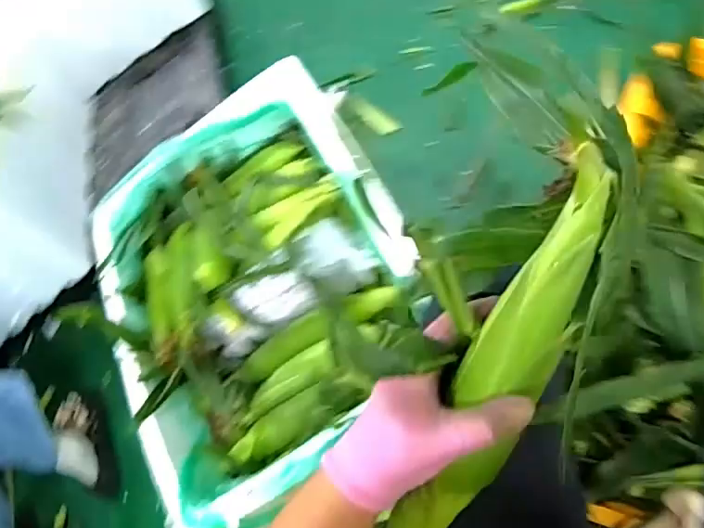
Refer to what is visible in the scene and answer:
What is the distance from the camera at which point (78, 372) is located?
4.437 ft

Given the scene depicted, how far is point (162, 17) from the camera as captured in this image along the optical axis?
1569mm

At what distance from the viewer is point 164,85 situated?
134.6 centimetres

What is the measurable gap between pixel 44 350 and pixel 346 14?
1244 millimetres

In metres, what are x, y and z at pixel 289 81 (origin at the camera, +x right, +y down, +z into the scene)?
(-0.105, -0.283, 0.864)

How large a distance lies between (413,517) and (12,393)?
902mm

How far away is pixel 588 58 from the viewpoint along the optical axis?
3.370 ft

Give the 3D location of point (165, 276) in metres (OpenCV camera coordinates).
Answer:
(-0.309, 0.022, 0.903)

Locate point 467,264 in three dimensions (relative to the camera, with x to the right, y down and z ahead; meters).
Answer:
(0.074, 0.001, 0.361)

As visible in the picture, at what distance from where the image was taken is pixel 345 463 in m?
0.338

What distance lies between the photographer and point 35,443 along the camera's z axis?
37.66 inches

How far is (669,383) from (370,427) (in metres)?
0.315

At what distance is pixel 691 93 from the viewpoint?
23.89 inches

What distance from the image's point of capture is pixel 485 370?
32.8 centimetres

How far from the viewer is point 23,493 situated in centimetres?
120.1
